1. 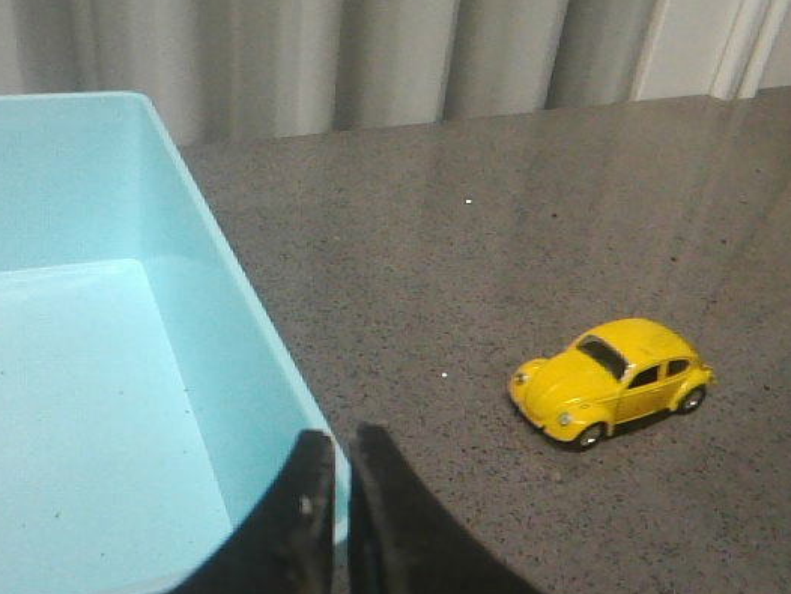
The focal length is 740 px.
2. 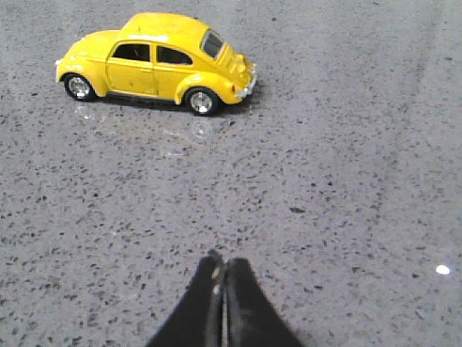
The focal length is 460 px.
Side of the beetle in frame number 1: right.
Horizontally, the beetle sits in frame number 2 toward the left.
